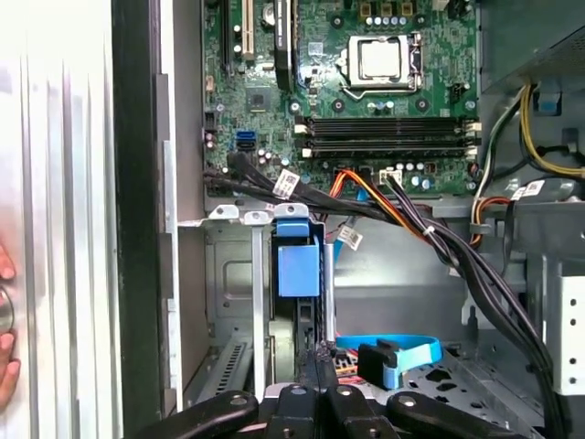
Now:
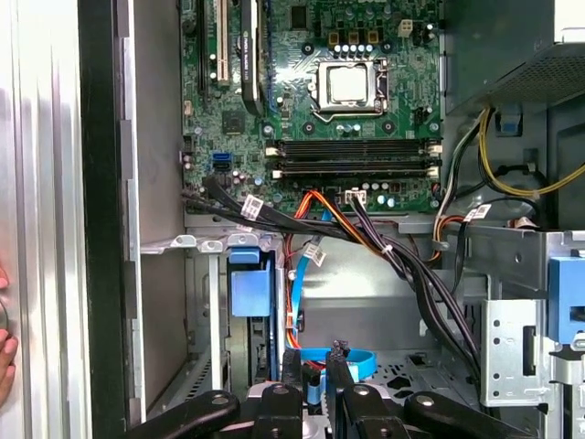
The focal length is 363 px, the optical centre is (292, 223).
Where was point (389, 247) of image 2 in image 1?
[431, 228]
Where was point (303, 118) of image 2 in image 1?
[332, 95]
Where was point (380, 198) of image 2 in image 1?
[414, 179]
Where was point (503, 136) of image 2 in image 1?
[541, 116]
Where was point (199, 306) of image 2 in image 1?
[219, 297]
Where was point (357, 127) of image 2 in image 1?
[390, 104]
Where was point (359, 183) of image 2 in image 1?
[393, 163]
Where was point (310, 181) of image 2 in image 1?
[341, 161]
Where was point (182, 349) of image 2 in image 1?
[204, 341]
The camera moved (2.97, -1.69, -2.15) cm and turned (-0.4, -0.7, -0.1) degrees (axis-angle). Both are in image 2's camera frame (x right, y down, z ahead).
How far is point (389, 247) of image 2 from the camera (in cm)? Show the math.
Same point in image 1: (431, 228)
Lens distortion: small
Corrected for the turn = (431, 228) rotated by (0.4, 0.7, 0.1) degrees = (436, 226)
Shift in x = 436 - 389 = 47 px
Pixels from centre = 436 - 292 = 144 px
Depth = (focal length × move right - pixels from centre × move ahead) / shift = (363 × 2.97 - 144 × (-2.15)) / 47 = (1078.11 - (-309.6)) / 47 = 1387.71 / 47 = 29.5 cm
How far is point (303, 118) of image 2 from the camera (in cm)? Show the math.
Same point in image 1: (332, 95)
Lens distortion: small
Corrected for the turn = (332, 95) rotated by (0.4, 0.7, 0.1) degrees = (337, 92)
Shift in x = 337 - 303 = 34 px
Pixels from centre = 337 - 292 = 45 px
Depth = (focal length × move right - pixels from centre × move ahead) / shift = (363 × 2.97 - 45 × (-2.15)) / 34 = (1078.11 - (-96.75)) / 34 = 1174.86 / 34 = 34.6 cm
